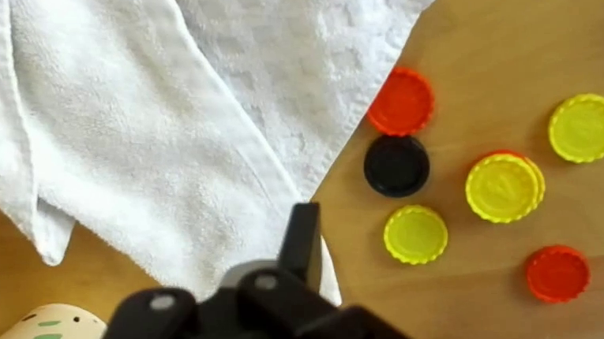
**Looking at this photo, what's the depth of the spot at column 22, row 211, in cm? Just the number.**
28.3

**I'd like to know which is nearer the camera: the white towel located at column 217, row 22 or the spot at column 188, row 182.**
white towel located at column 217, row 22

**Check: the spot at column 417, row 204 nearer than 60 centimeters to camera?**
yep

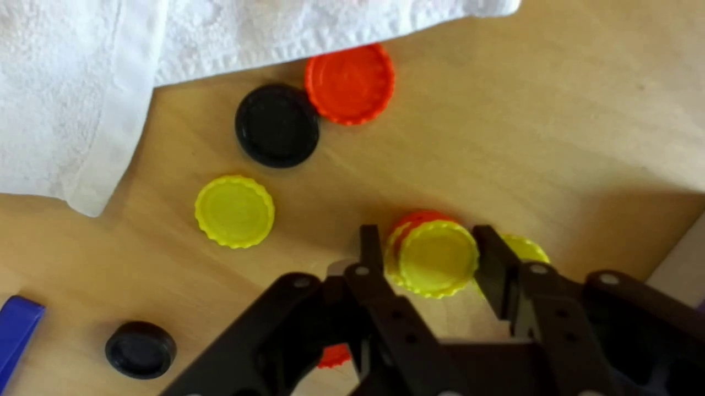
**Looking at this photo, what's the depth of the yellow disc located at column 439, row 259, in cm? Just the number.**
15.6

**Check: the red disc located at column 349, row 83 nearer than 20 centimeters to camera?**
yep

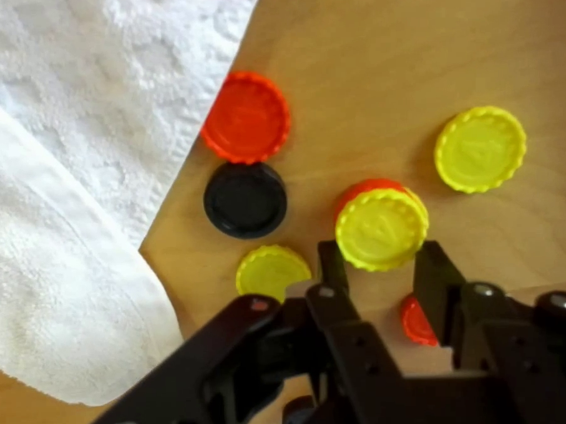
**Looking at this photo, what's the depth of the yellow disc located at column 382, row 227, in cm? Just the number.**
15.8

**Check: the spot at column 414, row 337 nearer than 32 centimeters to camera?**
yep

